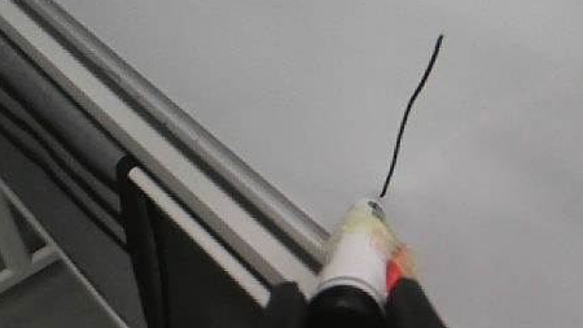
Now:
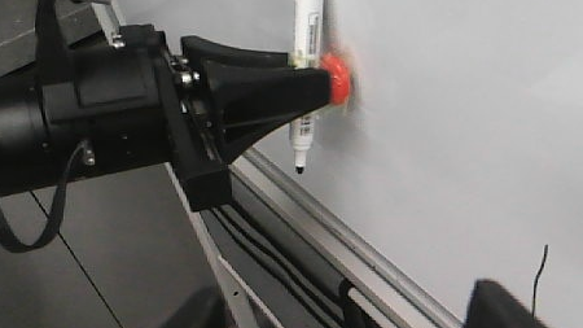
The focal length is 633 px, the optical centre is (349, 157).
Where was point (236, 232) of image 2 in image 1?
out of view
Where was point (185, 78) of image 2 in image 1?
out of view
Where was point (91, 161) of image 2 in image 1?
moved
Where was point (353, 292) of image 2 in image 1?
[136, 173]
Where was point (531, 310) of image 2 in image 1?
[391, 158]
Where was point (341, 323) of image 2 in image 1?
[117, 216]
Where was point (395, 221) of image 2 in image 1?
[200, 41]
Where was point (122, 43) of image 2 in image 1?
out of view
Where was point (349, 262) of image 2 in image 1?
[130, 124]
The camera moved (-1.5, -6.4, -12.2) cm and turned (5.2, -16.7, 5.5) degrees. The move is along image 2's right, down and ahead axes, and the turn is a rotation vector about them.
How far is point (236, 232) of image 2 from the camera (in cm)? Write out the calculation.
In image 1: out of view, so can't triangulate
Estimated depth ~ 78.0 cm
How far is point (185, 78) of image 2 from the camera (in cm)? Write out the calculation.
In image 1: out of view, so can't triangulate
Estimated depth ~ 31.1 cm
